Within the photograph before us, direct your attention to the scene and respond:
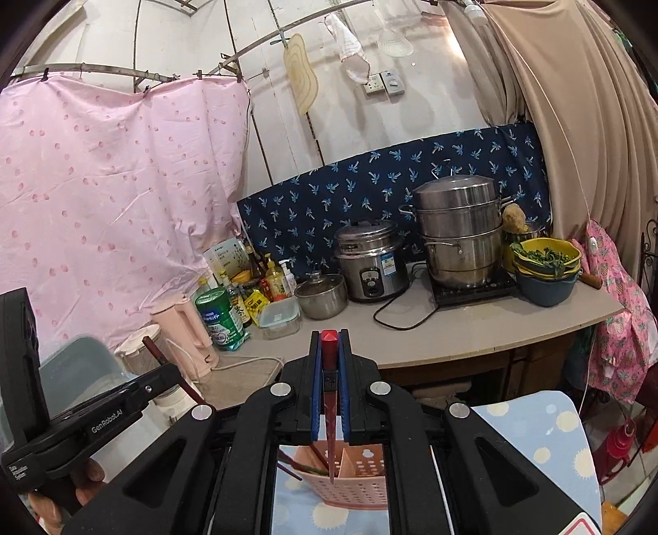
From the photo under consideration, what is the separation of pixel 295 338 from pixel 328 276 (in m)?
0.256

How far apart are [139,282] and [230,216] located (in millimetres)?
584

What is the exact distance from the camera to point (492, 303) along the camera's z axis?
664mm

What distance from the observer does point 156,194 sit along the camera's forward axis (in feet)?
2.421

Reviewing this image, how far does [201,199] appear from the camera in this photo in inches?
37.24

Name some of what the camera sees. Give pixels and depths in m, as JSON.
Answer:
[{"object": "pink basket", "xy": [353, 489], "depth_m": 0.253}, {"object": "bright red chopstick", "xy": [329, 370], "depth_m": 0.113}]

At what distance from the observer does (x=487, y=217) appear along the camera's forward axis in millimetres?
603

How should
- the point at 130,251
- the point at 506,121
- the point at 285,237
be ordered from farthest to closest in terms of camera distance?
the point at 285,237
the point at 506,121
the point at 130,251

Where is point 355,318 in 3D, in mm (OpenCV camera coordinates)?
(83, 140, 838)

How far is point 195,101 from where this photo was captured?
798mm

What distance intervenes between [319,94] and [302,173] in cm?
42.3

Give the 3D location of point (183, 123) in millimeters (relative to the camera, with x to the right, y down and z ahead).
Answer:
(-622, -645, 795)

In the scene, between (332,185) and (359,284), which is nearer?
(359,284)

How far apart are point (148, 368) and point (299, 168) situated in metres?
1.049

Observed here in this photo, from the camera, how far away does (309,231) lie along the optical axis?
1.172 metres

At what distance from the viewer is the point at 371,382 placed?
85 millimetres

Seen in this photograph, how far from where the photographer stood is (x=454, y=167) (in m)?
0.877

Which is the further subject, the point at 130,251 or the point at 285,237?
the point at 285,237
